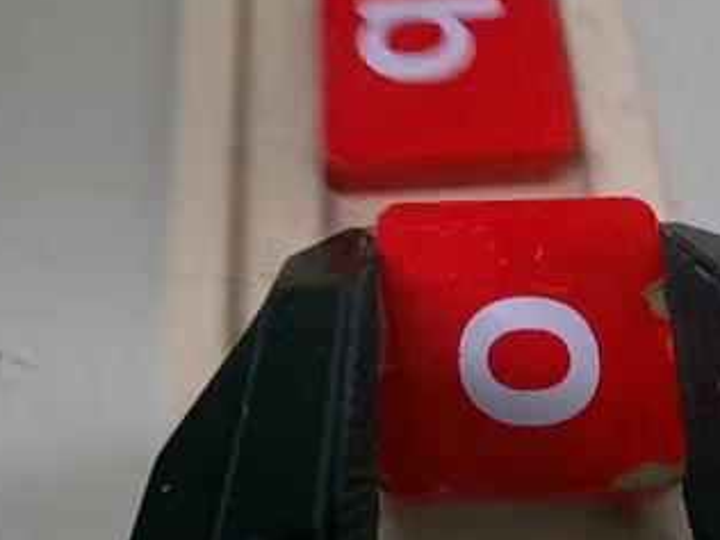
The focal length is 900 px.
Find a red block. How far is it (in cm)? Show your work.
Pixel: (527, 374)
Edges: (525, 200), (532, 498)
Apparent size = √((532 - 525)² + (498 - 200)²) = 298 px
Actual size ≈ 3.0 cm
Distance from the camera = focal length × actual size / apparent size = 900 × 3.0 / 298 = 9.1 cm
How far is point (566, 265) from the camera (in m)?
0.093
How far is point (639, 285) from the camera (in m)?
0.092
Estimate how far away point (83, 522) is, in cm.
9.3
